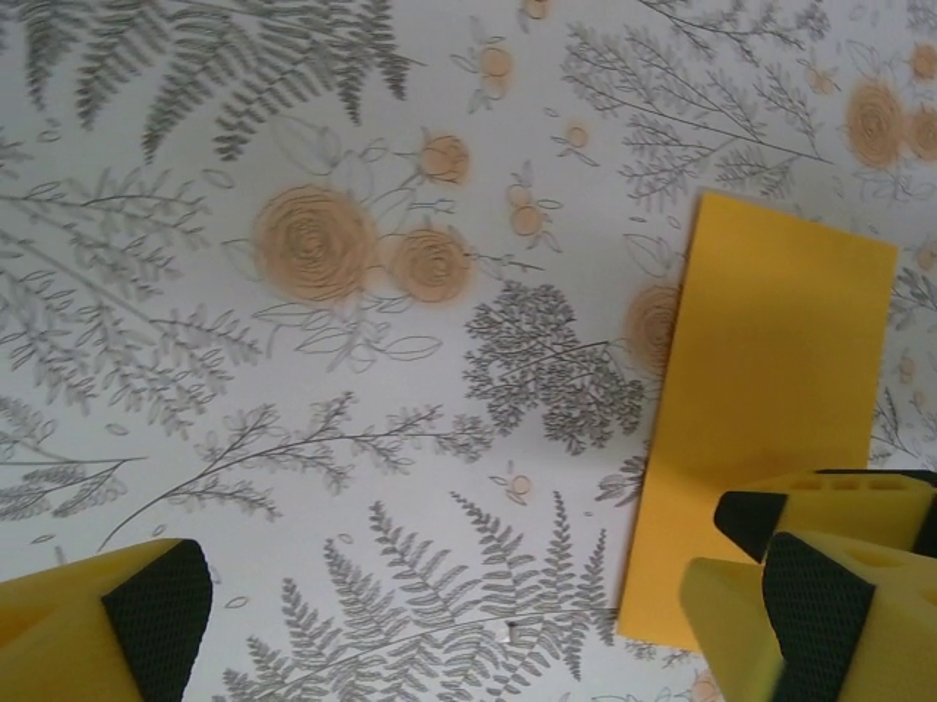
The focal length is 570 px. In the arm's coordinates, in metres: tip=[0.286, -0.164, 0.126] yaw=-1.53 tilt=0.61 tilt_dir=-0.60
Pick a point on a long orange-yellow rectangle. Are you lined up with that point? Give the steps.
Long orange-yellow rectangle: at (769, 380)
Going straight down, the gripper lands at: (356, 460)
Error right in the image ≈ 0.191 m
Error up in the image ≈ 0.023 m
Image right, in the arm's axes = (cos(yaw), sin(yaw)) = (cos(-1.53), sin(-1.53)) = (0.041, -0.999)
Image up, in the arm's axes = (-sin(yaw), cos(yaw)) = (0.999, 0.041)
Move = error right · image right + error up · image up = 0.191 · (0.041, -0.999) + 0.023 · (0.999, 0.041) = (0.031, -0.190) m
Goal = tip + move = (0.286, -0.164) + (0.031, -0.190) = (0.317, -0.354) m
Length of the move = √(0.031² + (-0.190)²) = 0.193 m
Lined up (within 0.02 m)? 0.193 ≥ 0.02, so no
